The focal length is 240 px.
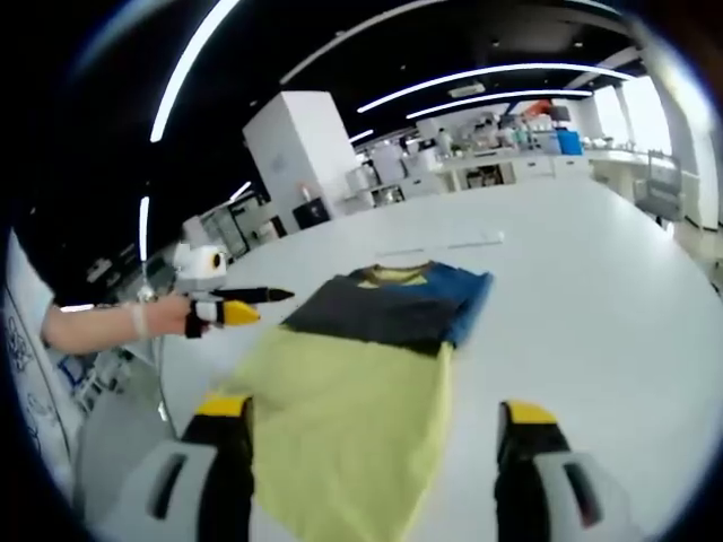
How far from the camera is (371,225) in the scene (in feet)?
2.863

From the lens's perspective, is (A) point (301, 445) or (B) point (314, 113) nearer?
(A) point (301, 445)

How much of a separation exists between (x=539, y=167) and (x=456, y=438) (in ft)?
7.768

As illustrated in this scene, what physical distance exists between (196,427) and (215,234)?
696.2cm

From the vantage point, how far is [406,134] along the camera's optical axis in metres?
5.469

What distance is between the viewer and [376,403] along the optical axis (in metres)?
0.215

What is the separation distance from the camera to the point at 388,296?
1.240ft

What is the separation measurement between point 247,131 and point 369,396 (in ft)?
13.081

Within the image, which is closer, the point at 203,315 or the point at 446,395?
the point at 446,395

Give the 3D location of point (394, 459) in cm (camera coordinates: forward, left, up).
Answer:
(15.8, -1.8, -14.0)

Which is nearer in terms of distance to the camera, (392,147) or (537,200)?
(537,200)

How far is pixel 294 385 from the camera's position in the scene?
0.276 meters

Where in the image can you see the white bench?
(588,293)

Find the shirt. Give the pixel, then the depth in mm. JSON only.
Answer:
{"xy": [374, 372], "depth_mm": 251}

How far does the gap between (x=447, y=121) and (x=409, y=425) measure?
22.083 ft

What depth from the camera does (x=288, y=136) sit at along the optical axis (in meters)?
2.482

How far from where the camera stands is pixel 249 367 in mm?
345

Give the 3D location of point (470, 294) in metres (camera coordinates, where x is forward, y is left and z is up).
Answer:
(0.306, -0.134, -0.007)

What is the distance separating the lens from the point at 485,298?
11.56 inches
